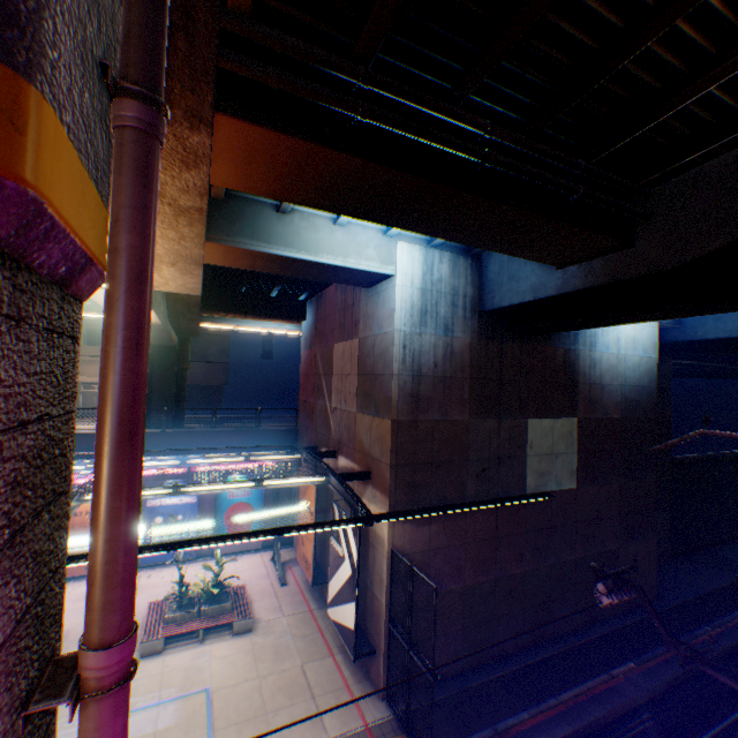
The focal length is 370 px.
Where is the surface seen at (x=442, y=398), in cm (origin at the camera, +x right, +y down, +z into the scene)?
(260, 105, 1312)

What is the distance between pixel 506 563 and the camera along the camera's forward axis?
1429cm

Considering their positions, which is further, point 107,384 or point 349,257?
point 349,257

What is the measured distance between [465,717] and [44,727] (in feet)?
45.9

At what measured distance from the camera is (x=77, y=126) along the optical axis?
1456 mm

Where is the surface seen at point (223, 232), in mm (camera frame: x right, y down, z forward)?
(-4021, -3767, 10172)

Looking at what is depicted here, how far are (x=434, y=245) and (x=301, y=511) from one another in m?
13.9

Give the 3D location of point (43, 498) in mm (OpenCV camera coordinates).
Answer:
(-1450, 577, 1643)

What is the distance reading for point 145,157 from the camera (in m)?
1.83

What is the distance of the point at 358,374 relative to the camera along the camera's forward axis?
49.1ft

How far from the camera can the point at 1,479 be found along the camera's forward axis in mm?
1273

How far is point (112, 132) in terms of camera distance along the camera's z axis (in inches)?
72.8

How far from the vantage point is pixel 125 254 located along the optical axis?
1782 millimetres

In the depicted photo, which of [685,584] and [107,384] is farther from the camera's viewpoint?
[685,584]

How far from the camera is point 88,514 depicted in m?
18.3

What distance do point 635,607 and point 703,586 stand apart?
559 centimetres

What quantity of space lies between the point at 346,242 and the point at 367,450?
739cm

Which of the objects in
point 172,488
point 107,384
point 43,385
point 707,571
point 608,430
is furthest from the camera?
point 707,571

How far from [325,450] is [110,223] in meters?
15.5

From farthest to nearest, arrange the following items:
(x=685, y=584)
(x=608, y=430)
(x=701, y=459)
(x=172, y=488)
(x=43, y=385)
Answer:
1. (x=701, y=459)
2. (x=685, y=584)
3. (x=608, y=430)
4. (x=172, y=488)
5. (x=43, y=385)

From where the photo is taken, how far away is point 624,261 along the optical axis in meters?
9.25

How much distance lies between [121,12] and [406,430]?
11.5 meters

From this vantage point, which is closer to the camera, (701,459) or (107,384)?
(107,384)
